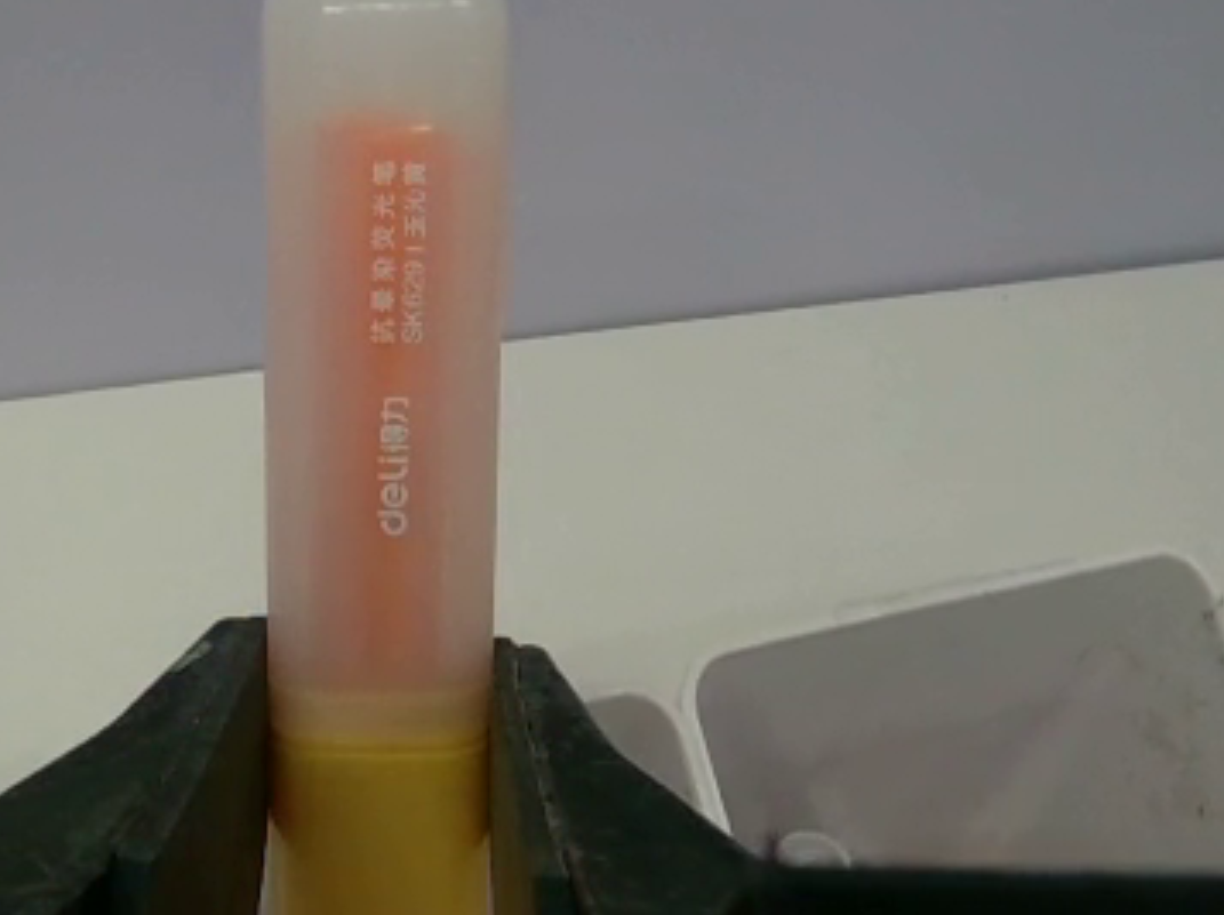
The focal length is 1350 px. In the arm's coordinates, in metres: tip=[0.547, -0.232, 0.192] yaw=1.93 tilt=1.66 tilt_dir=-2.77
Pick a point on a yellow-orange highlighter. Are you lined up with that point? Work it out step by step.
Yellow-orange highlighter: at (382, 29)
Spot straight below the gripper: (377, 673)
Gap right in the image: about -0.005 m
Gap up in the image: about 0.022 m
Image right, in the arm's axes = (cos(yaw), sin(yaw)) = (cos(1.93), sin(1.93)) = (-0.352, 0.936)
Image up, in the arm's axes = (-sin(yaw), cos(yaw)) = (-0.936, -0.352)
Move = gap right * image right + gap up * image up = -0.005 * (-0.352, 0.936) + 0.022 * (-0.936, -0.352) = (-0.019, -0.012) m
Goal = tip + move = (0.547, -0.232) + (-0.019, -0.012) = (0.528, -0.244) m
Length of the move = sqrt((-0.019)^2 + (-0.012)^2) = 0.022 m
Lined up (within 0.02 m)? 0.022 >= 0.02, so no
